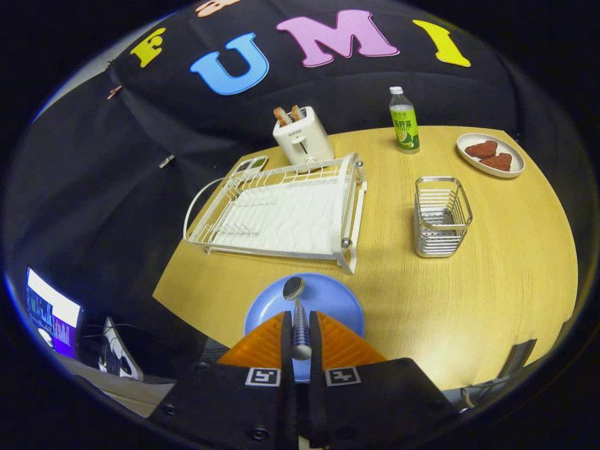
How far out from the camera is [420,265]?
0.279 meters

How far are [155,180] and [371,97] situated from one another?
109.9cm

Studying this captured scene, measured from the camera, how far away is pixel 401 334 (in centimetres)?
22.1

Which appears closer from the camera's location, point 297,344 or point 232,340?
point 297,344

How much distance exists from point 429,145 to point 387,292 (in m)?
0.504

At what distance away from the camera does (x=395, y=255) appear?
0.314 meters

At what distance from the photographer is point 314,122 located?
467 mm

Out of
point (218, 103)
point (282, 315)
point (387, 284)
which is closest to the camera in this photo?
point (282, 315)

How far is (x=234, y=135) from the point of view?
2.861 feet

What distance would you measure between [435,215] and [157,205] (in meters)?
1.155

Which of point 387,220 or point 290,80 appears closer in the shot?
point 387,220

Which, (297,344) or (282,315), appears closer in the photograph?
(297,344)

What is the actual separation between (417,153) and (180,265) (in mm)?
815

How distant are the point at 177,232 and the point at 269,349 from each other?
3.612 feet

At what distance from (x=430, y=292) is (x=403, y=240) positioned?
116 mm

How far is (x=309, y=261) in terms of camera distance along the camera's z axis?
384 mm

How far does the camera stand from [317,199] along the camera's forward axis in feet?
1.579

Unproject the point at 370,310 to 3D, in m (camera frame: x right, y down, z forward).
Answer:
(0.105, 0.147, 0.269)

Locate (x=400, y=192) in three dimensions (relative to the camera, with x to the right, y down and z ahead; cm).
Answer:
(22.0, -8.4, 40.5)

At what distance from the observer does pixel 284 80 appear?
59.2cm

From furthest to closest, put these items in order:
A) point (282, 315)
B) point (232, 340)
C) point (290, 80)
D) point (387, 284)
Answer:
point (290, 80)
point (232, 340)
point (387, 284)
point (282, 315)

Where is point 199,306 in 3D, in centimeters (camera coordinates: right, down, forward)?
(-24.9, 22.6, 42.1)

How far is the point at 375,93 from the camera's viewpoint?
22.25 inches
